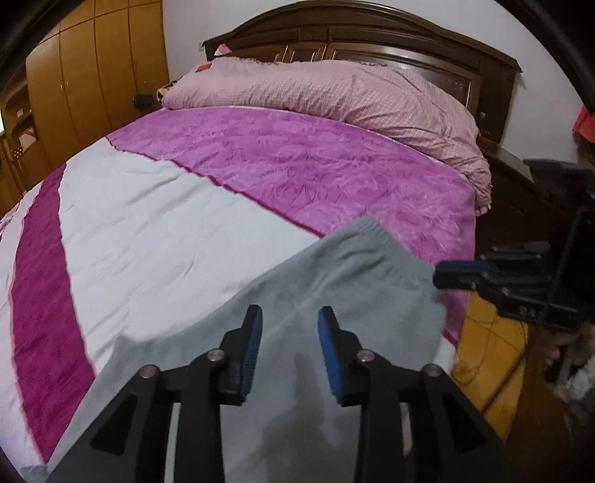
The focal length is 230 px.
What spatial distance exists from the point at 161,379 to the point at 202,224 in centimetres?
23.9

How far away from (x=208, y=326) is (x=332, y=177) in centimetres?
29.1

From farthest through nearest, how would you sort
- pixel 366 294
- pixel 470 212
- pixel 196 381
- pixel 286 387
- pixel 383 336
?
pixel 470 212 > pixel 366 294 > pixel 383 336 > pixel 286 387 > pixel 196 381

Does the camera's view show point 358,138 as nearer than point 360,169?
No

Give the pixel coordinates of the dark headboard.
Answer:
[372,33]

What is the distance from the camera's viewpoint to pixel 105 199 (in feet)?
1.135

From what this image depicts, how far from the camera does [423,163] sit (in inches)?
16.29

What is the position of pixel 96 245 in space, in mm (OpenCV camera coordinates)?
(-293, -13, 258)

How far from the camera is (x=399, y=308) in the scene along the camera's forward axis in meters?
0.190

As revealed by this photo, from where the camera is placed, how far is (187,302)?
0.203 metres

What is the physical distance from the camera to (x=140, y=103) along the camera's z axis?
5.544 feet

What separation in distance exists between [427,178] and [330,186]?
21.7cm

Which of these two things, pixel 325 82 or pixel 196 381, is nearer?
pixel 196 381

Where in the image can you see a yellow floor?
(479, 334)

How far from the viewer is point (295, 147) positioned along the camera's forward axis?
433mm

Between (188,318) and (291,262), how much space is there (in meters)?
0.112

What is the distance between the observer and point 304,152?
0.416 meters

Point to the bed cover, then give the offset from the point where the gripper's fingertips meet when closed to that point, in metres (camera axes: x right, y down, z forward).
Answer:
[156, 230], offset (-0.180, -0.068, 0.145)

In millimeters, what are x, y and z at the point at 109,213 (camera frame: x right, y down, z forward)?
(-315, -72, 309)

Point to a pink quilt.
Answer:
(334,96)

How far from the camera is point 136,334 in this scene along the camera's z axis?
6.95 inches
